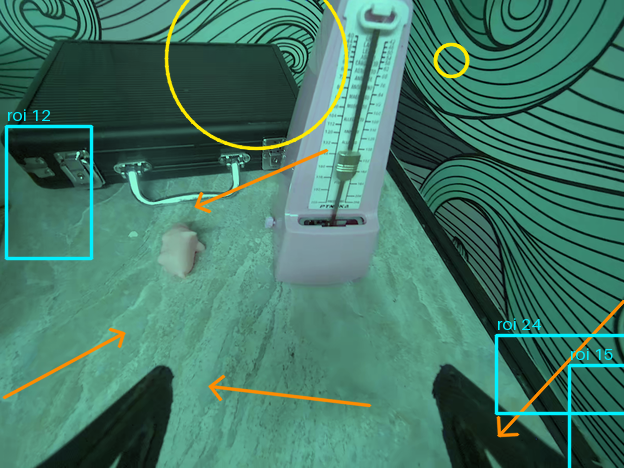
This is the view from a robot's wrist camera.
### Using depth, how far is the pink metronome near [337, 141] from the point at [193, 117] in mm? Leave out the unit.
181

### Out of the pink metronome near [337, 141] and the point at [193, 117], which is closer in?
pink metronome near [337, 141]

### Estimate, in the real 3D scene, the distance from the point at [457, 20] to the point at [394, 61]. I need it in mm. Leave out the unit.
244

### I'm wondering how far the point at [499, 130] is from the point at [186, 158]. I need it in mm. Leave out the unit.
342

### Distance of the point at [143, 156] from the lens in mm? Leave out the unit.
269

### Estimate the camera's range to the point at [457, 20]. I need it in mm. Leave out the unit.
318

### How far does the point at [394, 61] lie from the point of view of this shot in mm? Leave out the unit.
159

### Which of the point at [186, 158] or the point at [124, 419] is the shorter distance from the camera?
point at [124, 419]

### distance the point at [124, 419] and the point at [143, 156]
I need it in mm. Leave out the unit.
266

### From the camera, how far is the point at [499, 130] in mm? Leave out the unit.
293

